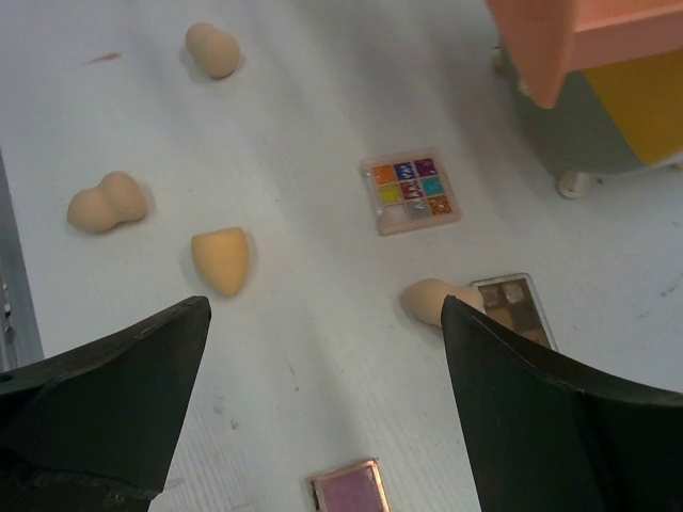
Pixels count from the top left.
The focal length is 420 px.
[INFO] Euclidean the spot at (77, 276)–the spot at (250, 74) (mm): 238
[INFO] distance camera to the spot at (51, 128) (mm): 360
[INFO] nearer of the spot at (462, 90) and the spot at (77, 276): spot at (77, 276)
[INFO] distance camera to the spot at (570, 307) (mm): 336
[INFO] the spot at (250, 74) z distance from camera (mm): 399
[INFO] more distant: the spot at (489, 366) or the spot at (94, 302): spot at (94, 302)
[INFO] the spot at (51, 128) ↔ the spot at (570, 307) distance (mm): 464
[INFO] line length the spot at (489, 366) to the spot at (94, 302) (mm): 300
